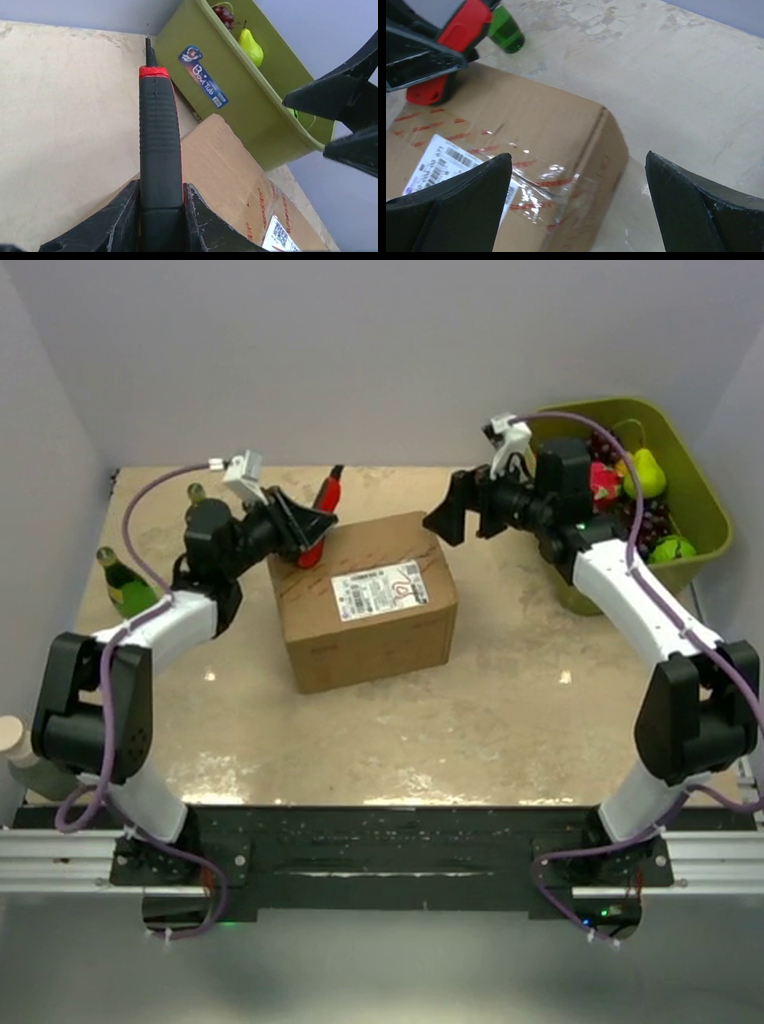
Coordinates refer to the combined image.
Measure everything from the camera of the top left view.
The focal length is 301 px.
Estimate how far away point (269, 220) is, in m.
0.245
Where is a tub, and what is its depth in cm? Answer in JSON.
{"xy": [252, 99], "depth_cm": 49.5}
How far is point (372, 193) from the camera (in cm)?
70.7
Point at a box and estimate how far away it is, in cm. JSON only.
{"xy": [236, 177], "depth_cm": 24.8}
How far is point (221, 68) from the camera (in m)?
0.504
